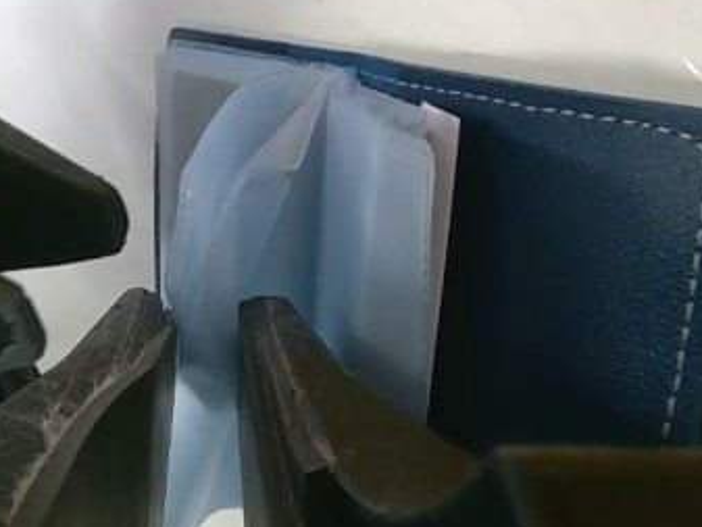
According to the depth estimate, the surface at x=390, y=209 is 15cm from the camera.
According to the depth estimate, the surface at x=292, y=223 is 16cm from the camera.
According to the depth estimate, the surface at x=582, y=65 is 13cm from the camera.
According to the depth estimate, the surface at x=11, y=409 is 9cm from the camera.
